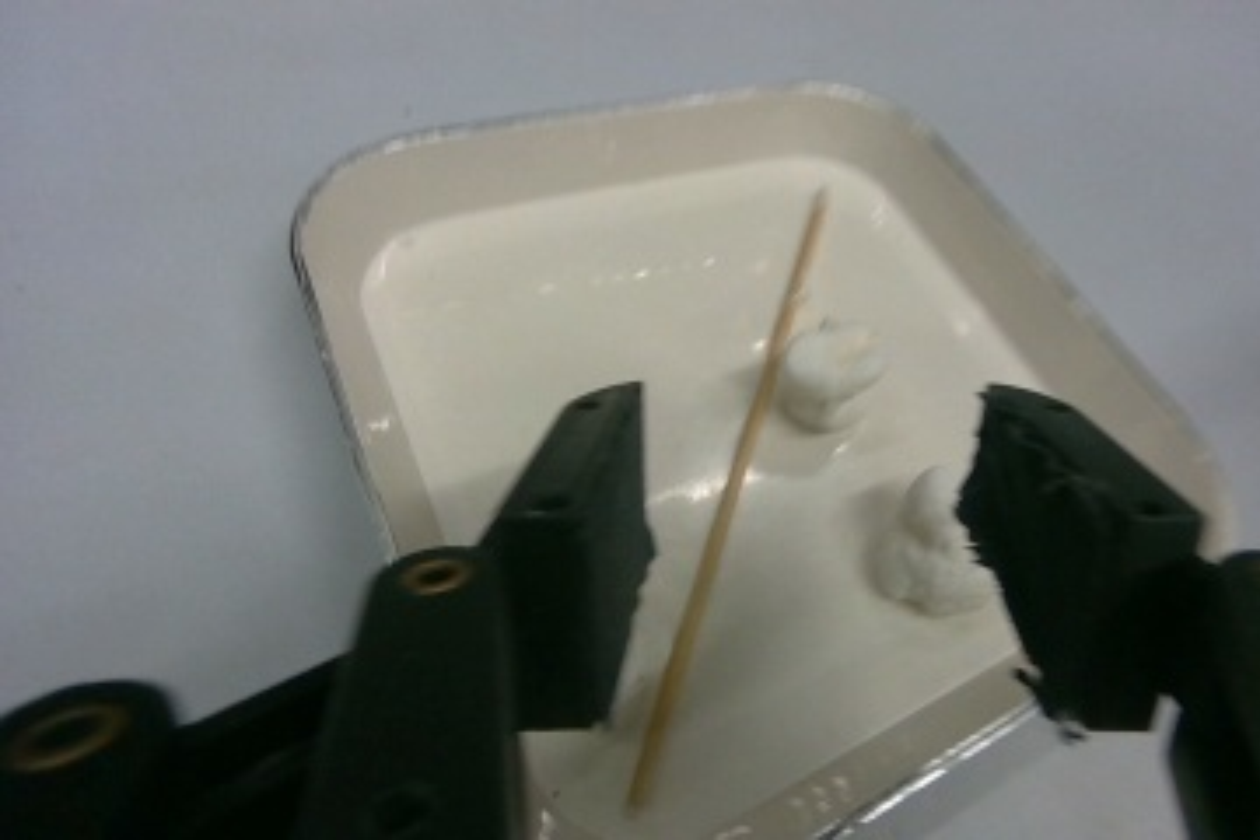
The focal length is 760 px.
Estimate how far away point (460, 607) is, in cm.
6.6
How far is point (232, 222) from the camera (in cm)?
16.0
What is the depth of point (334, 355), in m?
0.127
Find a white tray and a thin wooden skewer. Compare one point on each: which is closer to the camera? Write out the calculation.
White tray: pixel (544, 257), depth ≈ 17.0 cm
Thin wooden skewer: pixel (684, 649), depth ≈ 12.9 cm
Comparison: 12.9 < 17.0
Closer to the camera: thin wooden skewer
